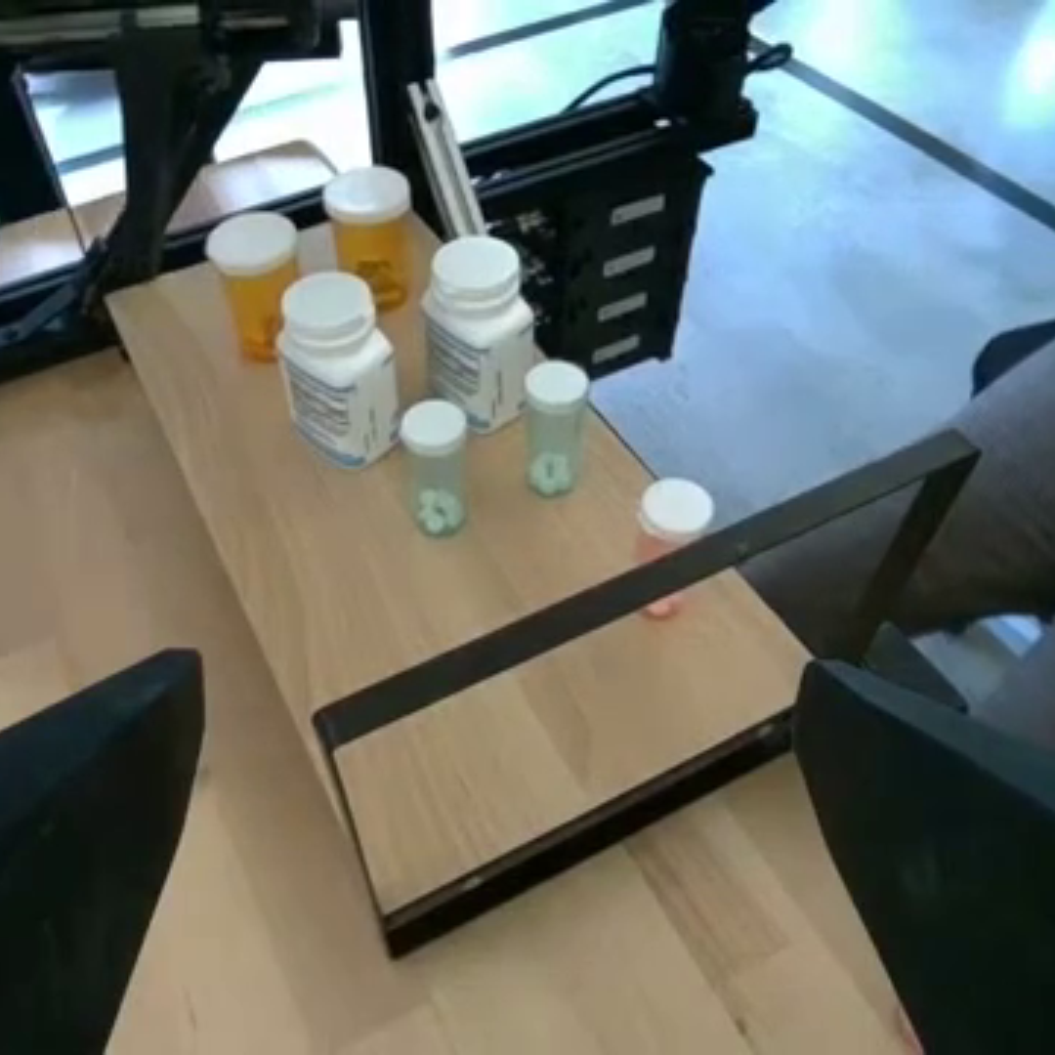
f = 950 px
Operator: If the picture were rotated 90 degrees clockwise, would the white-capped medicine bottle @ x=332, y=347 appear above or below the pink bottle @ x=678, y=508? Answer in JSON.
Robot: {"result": "above"}
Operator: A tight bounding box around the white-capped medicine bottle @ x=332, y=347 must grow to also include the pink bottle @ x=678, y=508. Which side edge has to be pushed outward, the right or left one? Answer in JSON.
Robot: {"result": "right"}
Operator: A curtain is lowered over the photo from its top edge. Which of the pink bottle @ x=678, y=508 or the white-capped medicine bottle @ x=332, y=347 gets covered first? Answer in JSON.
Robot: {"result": "the white-capped medicine bottle"}
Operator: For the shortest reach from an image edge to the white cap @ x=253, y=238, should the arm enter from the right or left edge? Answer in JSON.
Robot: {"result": "left"}
